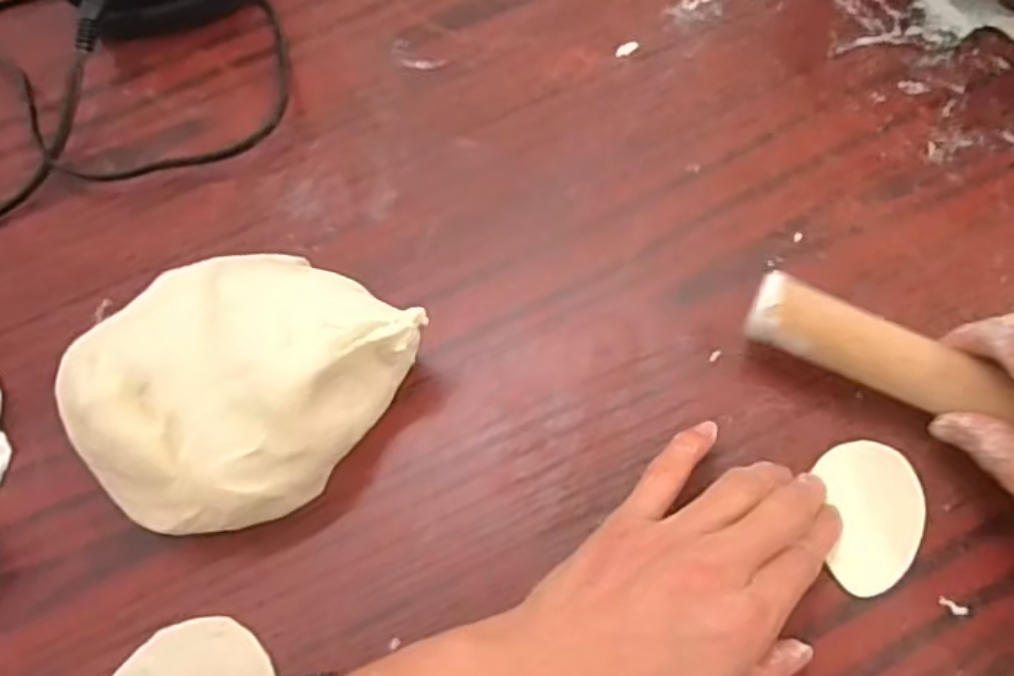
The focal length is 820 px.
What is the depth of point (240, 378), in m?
0.327
